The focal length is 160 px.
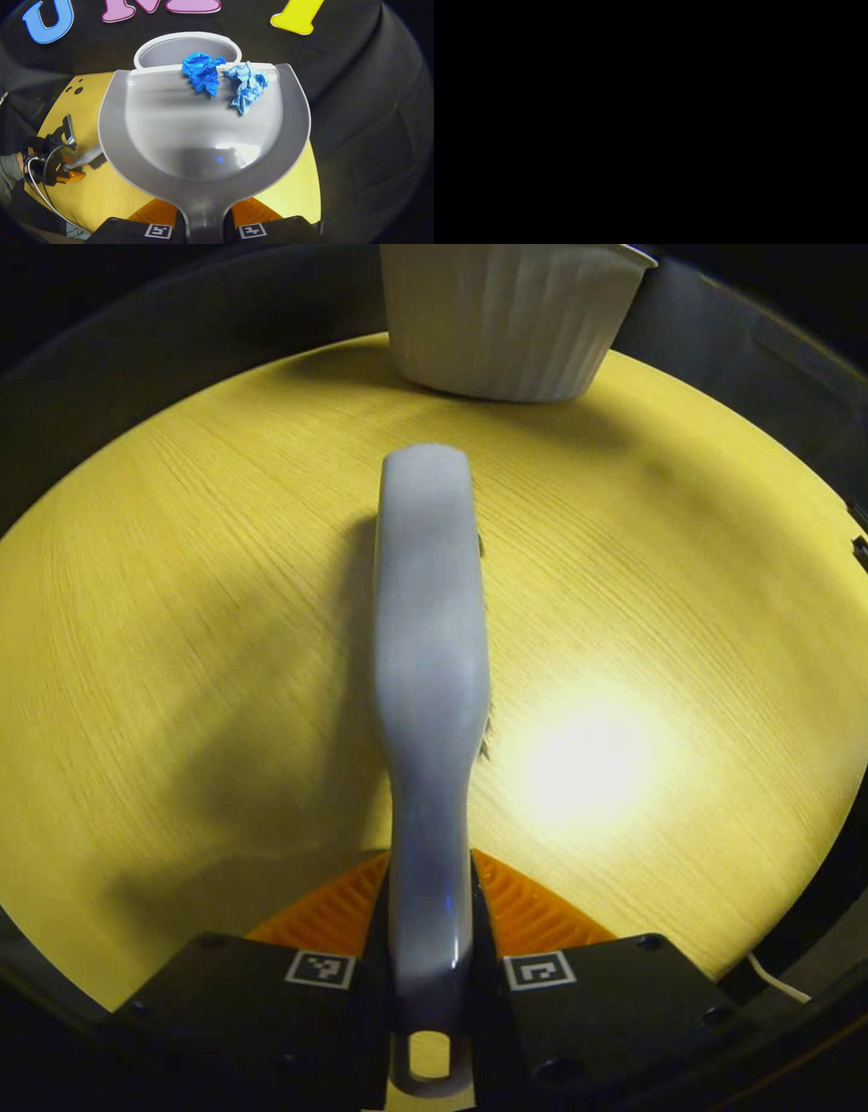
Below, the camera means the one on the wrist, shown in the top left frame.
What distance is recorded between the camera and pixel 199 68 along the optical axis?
162mm

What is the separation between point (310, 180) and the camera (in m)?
0.406

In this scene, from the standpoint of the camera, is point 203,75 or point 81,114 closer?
point 203,75

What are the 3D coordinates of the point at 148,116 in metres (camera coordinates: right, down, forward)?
(-0.076, -0.006, 0.161)

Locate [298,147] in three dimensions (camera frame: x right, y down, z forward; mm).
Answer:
(74, 27, 126)

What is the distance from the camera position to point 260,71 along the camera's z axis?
164mm

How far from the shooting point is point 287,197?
379 millimetres

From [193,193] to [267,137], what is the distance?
0.325ft

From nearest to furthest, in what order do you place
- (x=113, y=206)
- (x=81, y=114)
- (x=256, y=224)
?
(x=256, y=224) < (x=113, y=206) < (x=81, y=114)

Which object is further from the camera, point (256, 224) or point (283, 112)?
point (283, 112)

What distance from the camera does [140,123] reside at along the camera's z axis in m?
0.158

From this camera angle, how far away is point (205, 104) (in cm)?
16.7

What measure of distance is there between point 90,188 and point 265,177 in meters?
0.505

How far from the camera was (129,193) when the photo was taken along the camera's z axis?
1.123 feet

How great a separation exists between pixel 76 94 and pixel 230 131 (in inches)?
30.77

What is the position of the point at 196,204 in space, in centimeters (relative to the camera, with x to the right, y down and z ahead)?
(-1.4, 7.5, 10.6)

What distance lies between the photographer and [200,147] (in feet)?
0.515

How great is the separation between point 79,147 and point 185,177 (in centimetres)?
52.3

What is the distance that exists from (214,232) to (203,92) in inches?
5.93

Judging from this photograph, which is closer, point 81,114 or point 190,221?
point 190,221

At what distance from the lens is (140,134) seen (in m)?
0.154

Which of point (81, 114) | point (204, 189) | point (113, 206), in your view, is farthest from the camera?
point (81, 114)

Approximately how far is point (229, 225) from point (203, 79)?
0.155m
